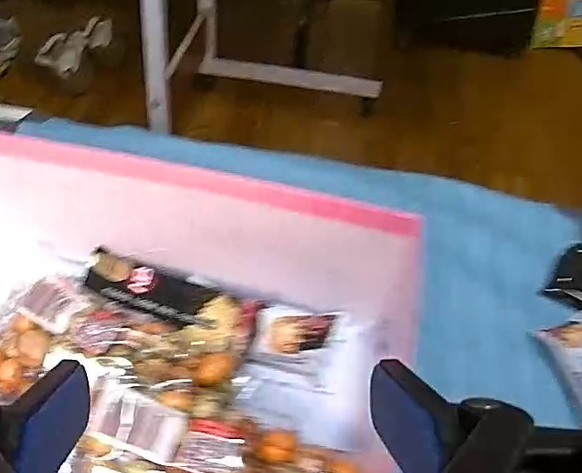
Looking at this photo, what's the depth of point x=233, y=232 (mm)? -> 381 mm or so.
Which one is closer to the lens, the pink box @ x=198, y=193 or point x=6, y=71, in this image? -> It's the pink box @ x=198, y=193.
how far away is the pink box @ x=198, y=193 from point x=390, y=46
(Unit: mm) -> roughly 1275 mm
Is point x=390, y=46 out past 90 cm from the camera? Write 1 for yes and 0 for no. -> 1
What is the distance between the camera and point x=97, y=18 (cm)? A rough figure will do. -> 140 cm.
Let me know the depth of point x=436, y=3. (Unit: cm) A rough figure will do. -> Point x=436, y=3 sits about 144 cm away.
